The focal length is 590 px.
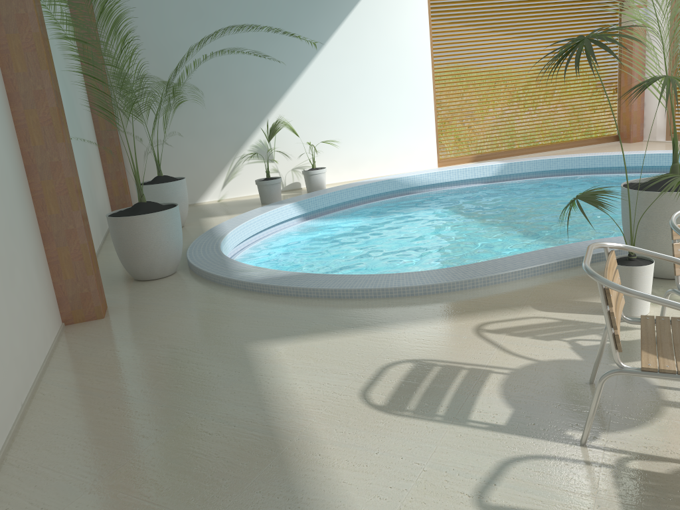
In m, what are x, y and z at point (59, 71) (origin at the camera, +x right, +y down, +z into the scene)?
(-3.11, -2.03, 6.52)

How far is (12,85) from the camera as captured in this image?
161 inches

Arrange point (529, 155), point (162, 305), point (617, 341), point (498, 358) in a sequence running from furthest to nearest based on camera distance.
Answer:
point (529, 155), point (162, 305), point (498, 358), point (617, 341)

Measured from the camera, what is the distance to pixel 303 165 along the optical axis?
10169 mm

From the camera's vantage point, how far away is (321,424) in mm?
2772

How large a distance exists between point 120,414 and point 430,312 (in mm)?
2036

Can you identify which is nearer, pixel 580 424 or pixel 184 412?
pixel 580 424

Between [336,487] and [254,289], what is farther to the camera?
[254,289]

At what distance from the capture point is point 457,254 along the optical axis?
624 centimetres

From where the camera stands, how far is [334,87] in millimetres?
10023

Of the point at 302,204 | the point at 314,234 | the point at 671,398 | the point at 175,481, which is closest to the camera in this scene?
the point at 175,481

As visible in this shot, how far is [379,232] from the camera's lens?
24.8 feet

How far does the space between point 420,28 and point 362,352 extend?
820 cm

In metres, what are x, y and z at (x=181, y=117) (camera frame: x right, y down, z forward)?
(-2.54, -2.20, 9.44)

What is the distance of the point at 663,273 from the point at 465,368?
1.90 meters

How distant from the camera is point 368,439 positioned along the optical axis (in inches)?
102

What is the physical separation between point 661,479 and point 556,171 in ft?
28.9

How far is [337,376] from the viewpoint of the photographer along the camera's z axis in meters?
3.22

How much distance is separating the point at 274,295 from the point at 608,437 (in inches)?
112

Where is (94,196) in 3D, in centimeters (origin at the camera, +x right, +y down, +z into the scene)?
(-315, -75, 755)

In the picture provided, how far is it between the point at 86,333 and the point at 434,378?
2.65 metres

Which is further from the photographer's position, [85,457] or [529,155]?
[529,155]

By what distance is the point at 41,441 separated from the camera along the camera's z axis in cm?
289
